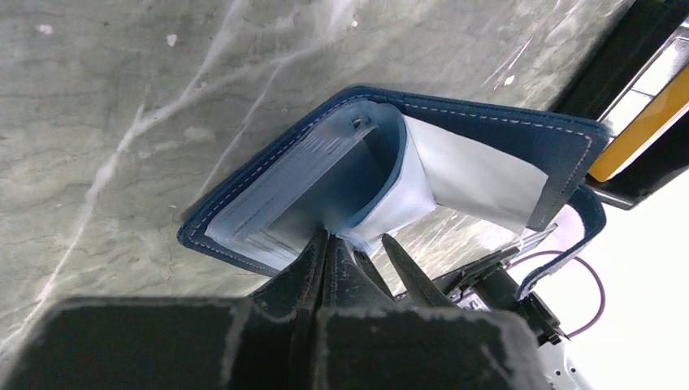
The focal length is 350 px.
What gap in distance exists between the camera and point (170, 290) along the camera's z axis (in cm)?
15.4

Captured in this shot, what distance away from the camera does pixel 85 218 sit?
0.340 feet

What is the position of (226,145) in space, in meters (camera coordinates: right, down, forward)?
(-0.038, -0.017, 0.113)

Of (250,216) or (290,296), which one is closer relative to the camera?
(290,296)

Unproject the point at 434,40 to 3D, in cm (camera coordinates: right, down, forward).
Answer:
(3.4, -5.8, 13.0)

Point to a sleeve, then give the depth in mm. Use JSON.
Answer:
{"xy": [325, 175], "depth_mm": 133}

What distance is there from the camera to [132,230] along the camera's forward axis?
0.117 metres

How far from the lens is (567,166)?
10.8 centimetres

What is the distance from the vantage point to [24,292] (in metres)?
0.111

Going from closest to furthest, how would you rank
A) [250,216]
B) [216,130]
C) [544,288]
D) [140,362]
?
[140,362] < [216,130] < [250,216] < [544,288]

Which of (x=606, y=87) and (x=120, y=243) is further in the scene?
(x=606, y=87)

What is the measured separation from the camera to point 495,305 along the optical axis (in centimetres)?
53.9

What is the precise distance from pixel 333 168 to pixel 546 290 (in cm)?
83.5

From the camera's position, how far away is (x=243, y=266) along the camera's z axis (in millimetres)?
161

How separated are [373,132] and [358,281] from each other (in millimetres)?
62

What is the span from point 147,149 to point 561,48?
20.6 centimetres

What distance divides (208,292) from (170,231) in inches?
2.26

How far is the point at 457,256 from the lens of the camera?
1.382 ft

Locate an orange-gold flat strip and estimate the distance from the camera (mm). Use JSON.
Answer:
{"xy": [642, 126], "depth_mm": 207}
